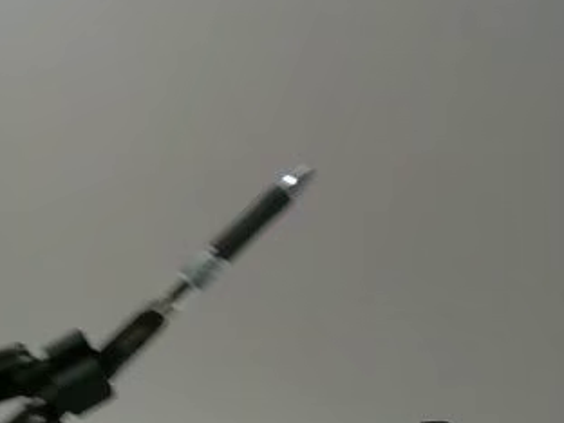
Input: Tell me the distance between the camera and point (270, 9). (Unit: centimetres) No need to be exact. Number only.
Output: 48
Input: Distance of point (534, 241) relative to point (525, 147) (centimetres)? No need to be exact. Number only.
Output: 6
Input: please estimate depth for point (534, 241)
(Unit: centimetres) No need to be exact. Number only.
Output: 44
